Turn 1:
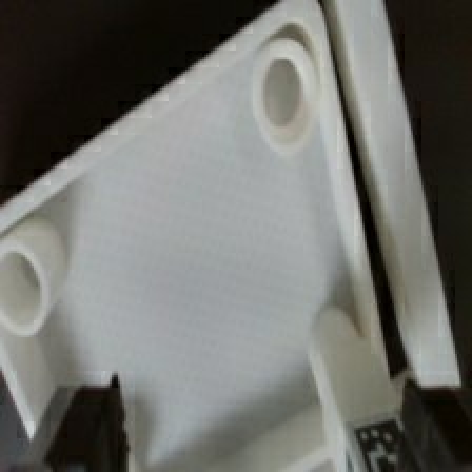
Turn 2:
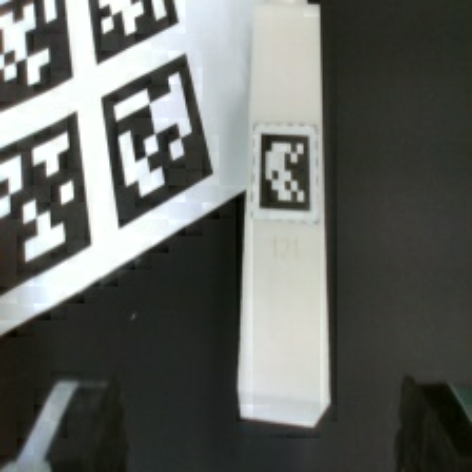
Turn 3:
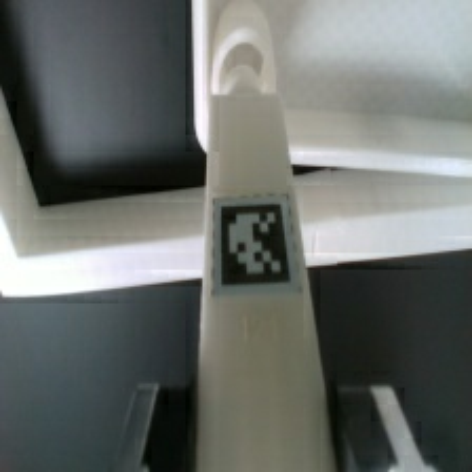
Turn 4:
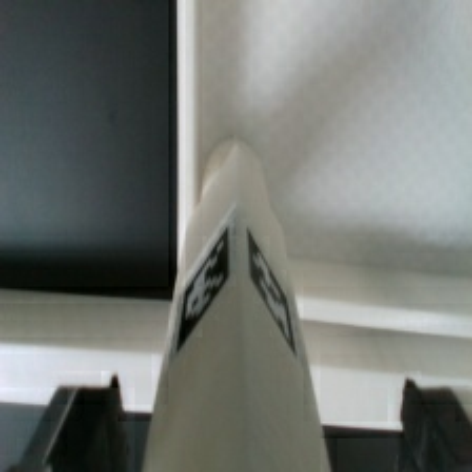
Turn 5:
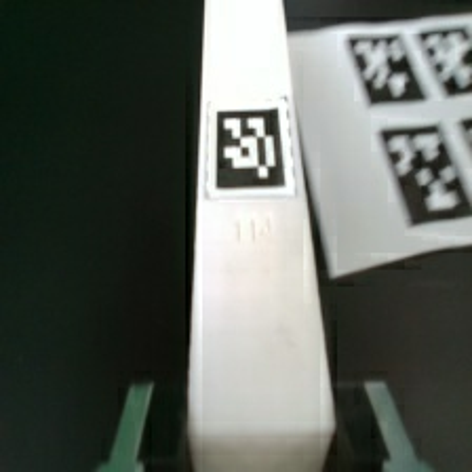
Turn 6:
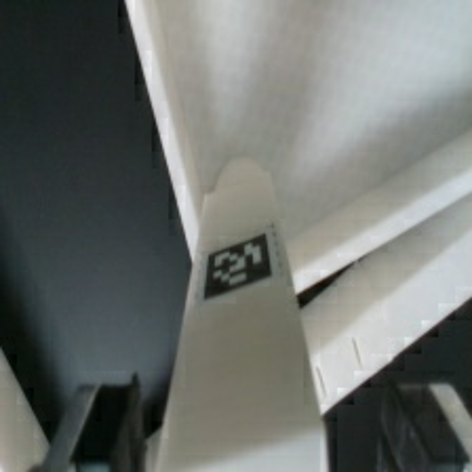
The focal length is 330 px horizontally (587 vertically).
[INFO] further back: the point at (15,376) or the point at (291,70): point at (15,376)
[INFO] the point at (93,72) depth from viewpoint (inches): 6.8
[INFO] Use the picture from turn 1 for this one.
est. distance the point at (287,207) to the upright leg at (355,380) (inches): 2.7
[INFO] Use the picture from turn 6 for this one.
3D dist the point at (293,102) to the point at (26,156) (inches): 5.7
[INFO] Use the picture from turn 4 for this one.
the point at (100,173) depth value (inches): 6.8
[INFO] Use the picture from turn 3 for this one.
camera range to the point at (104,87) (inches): 8.0
